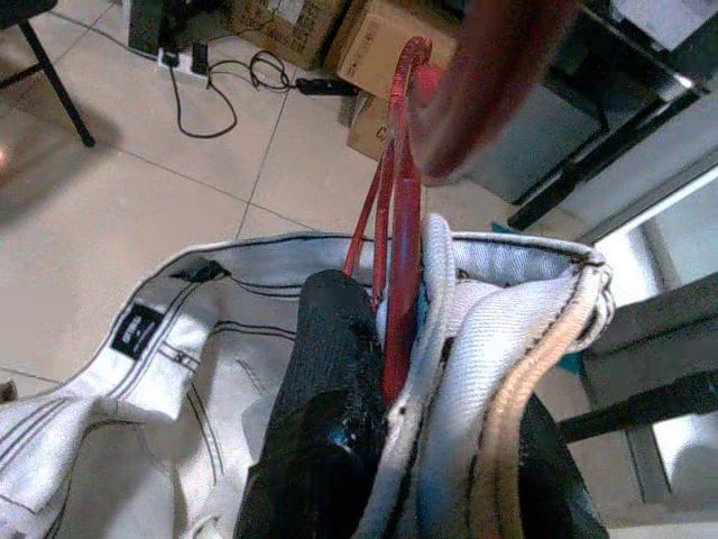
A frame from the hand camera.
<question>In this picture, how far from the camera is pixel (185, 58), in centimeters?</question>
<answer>It's roughly 121.6 centimeters from the lens.</answer>
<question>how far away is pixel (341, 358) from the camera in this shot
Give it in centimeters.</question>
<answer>Depth: 6.4 centimeters.</answer>
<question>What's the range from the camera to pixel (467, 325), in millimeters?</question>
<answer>Roughly 62 millimeters.</answer>
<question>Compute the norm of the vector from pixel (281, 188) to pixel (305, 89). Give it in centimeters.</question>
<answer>About 42.0 centimeters apart.</answer>
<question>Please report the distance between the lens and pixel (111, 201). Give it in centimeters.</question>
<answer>I'd estimate 93.1 centimeters.</answer>
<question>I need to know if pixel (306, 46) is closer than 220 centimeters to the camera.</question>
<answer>Yes.</answer>
